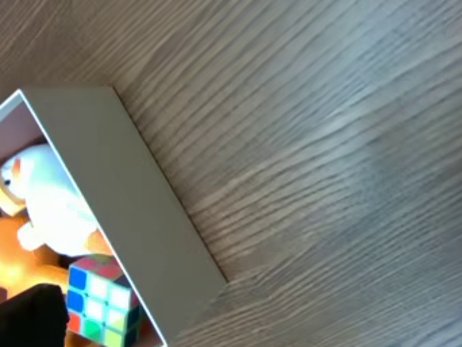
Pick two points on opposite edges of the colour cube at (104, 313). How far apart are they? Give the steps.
Real span ≈ 6.5 cm
Endpoints: (104, 257), (104, 346)
Span in the image = 346 - 257 = 89 px
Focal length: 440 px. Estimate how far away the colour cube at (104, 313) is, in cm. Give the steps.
Distance = focal length * real span / span in the image = 440 * 6.5 / 89 = 32.1 cm
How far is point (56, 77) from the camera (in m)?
0.383
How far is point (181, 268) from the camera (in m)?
0.318
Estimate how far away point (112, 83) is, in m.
0.363
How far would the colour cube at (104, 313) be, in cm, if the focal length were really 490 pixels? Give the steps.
Distance = focal length * real span / span in the image = 490 * 6.5 / 89 = 35.8 cm
